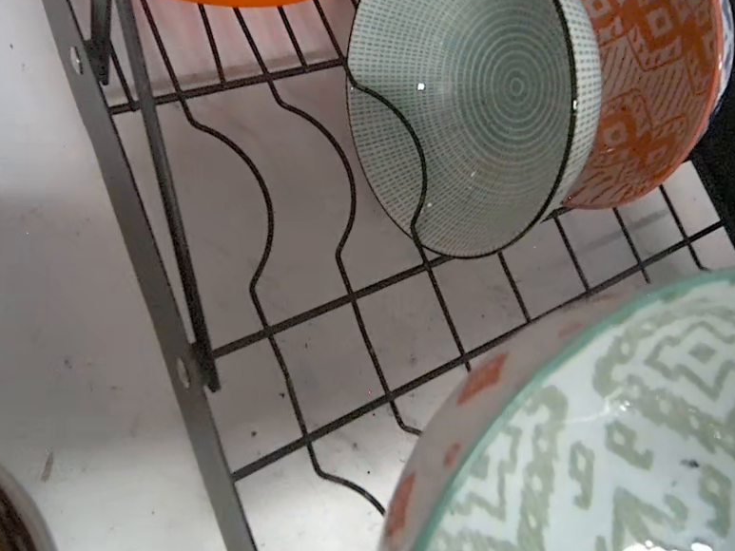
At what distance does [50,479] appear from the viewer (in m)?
0.21

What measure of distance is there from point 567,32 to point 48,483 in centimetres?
21.0

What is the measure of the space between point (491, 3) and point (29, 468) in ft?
0.69

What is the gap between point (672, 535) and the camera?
149 millimetres

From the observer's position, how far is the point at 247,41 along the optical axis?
27.9 cm

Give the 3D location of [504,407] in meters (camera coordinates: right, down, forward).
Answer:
(0.019, 0.016, 0.087)

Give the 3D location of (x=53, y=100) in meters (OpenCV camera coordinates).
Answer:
(-0.121, -0.064, 0.246)

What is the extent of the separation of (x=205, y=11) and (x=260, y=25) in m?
0.02

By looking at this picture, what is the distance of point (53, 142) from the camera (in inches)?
9.53

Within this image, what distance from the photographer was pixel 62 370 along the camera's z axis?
0.22 m

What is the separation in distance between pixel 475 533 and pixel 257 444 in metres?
0.12

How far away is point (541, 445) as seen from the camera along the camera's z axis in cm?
14.1

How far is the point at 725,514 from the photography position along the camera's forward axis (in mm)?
145

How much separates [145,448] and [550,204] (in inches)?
6.19

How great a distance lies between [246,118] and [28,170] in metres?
0.09

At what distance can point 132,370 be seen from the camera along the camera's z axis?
0.758 ft

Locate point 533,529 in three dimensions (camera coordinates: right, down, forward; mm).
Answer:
(37, 52, 145)

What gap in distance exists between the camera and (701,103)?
0.22 metres
